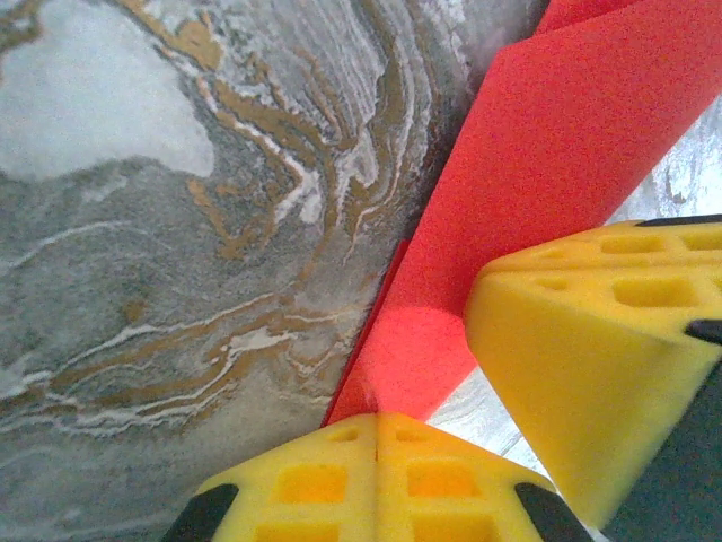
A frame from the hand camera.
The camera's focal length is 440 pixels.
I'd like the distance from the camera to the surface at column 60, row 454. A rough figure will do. 54 millimetres.
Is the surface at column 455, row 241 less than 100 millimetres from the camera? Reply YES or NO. YES.
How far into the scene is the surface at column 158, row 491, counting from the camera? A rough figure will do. 65 millimetres.
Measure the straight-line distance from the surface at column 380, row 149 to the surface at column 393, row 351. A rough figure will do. 39 millimetres.
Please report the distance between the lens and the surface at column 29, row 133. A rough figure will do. 43 millimetres.
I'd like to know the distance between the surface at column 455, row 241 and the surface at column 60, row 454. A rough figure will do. 70 millimetres.
